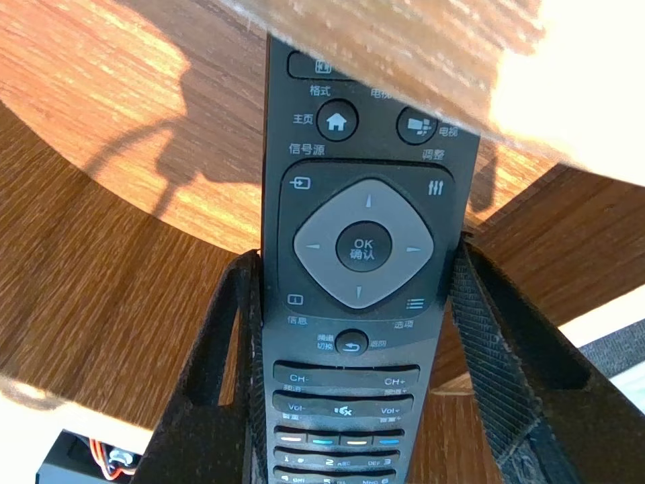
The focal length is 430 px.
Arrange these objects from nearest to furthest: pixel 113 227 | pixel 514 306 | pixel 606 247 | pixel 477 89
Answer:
pixel 477 89 < pixel 514 306 < pixel 606 247 < pixel 113 227

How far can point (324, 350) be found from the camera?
0.111m

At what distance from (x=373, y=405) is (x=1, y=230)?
0.536ft

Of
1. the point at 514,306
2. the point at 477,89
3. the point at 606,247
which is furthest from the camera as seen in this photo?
the point at 606,247

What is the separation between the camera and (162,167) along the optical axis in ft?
0.662

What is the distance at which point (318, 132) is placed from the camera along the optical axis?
0.093m

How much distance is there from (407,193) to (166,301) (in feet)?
0.481

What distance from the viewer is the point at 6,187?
0.174m

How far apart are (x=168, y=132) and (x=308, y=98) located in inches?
4.69

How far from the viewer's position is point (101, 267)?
0.192 m

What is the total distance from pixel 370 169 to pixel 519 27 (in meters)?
0.043

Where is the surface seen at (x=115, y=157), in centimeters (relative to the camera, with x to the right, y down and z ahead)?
(-10.0, -4.1, 20.0)

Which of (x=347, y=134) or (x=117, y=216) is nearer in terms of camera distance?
(x=347, y=134)

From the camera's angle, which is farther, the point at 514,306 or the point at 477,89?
the point at 514,306

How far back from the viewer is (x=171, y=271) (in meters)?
0.213

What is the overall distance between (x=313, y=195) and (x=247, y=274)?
24 millimetres

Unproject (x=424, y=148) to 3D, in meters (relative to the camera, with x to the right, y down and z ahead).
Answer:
(0.022, -0.020, 0.095)

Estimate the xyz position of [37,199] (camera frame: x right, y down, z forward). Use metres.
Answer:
(-0.130, -0.019, 0.184)

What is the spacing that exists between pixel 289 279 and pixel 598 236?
10.7 cm

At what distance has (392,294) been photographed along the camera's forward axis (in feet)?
0.346

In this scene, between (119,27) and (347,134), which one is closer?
(347,134)

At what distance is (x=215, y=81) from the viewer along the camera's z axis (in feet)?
0.563

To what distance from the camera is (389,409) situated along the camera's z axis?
11.9 cm
